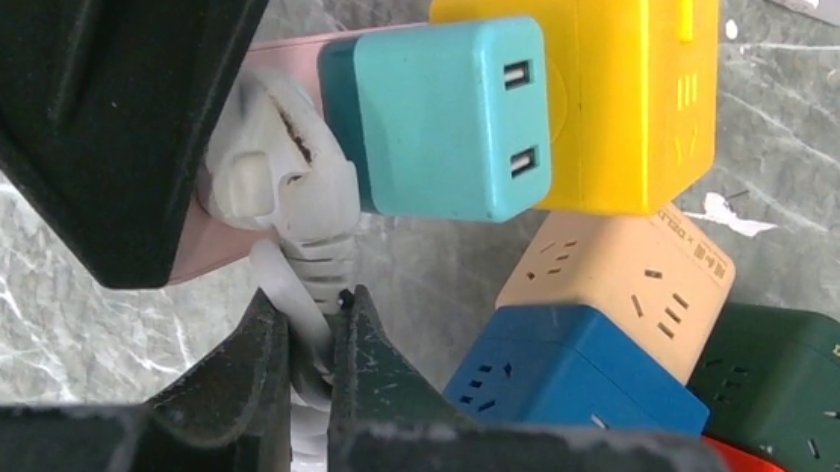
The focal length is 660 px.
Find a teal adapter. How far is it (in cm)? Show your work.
Pixel: (436, 111)
Edge pixels: (428, 27), (446, 218)
Size in pixels = √((446 − 428)² + (218 − 27)²) = 192 px
True size ≈ 3.8 cm
Depth = focal length × true size / size in pixels = 660 × 3.8 / 192 = 13.1 cm
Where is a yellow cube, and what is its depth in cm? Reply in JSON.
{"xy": [628, 18], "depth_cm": 14.1}
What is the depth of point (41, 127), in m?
0.097
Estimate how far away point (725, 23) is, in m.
0.289
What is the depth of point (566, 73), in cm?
15.3
